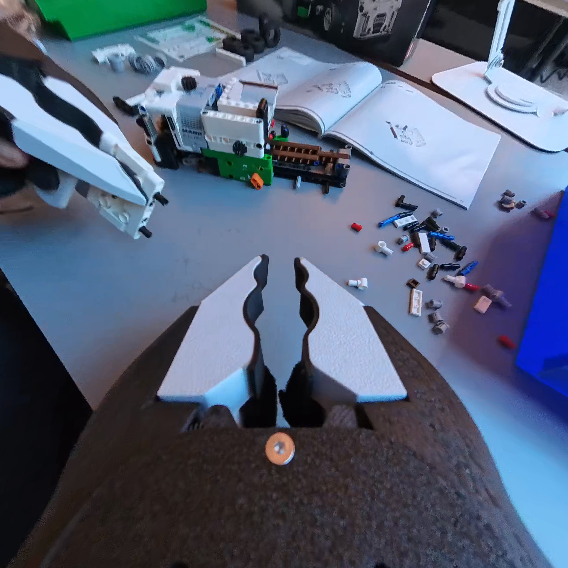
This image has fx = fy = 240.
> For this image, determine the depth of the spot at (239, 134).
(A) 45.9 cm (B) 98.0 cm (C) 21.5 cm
C
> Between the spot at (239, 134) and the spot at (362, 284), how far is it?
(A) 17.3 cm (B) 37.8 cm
A
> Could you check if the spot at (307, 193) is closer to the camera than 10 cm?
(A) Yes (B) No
B
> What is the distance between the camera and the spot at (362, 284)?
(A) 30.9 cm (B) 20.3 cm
B
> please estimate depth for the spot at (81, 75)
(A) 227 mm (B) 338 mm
B
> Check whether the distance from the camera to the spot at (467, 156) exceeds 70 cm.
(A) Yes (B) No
B
